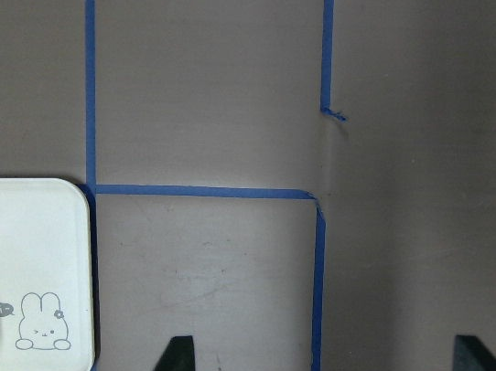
With respect to the gripper tips, the lateral displacement of the line-drawn rabbit at column 43, row 329 is 0.28 meters left.
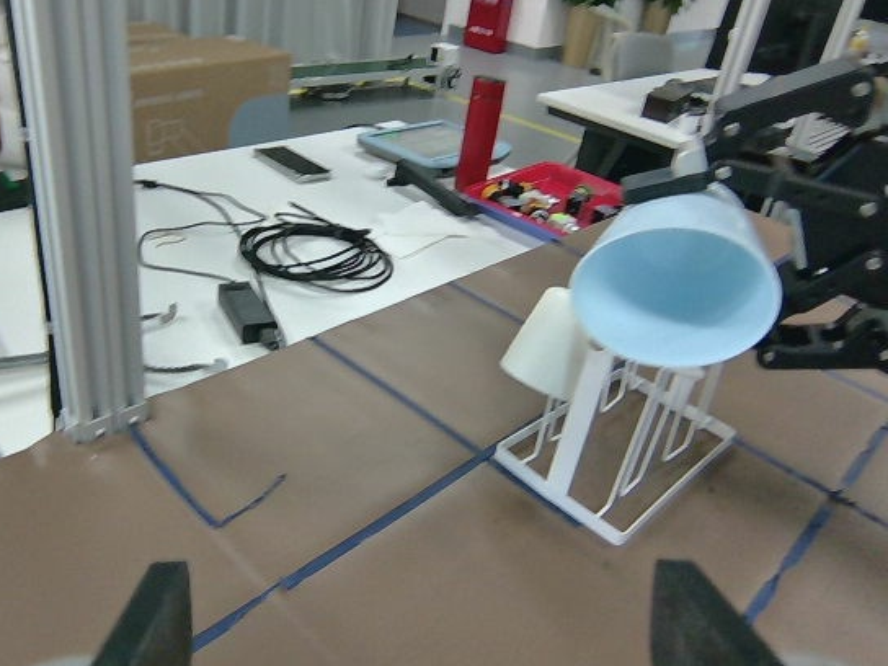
With respect to the gripper tips, the lateral displacement of the cup at column 676, row 288 is 0.15 meters right.
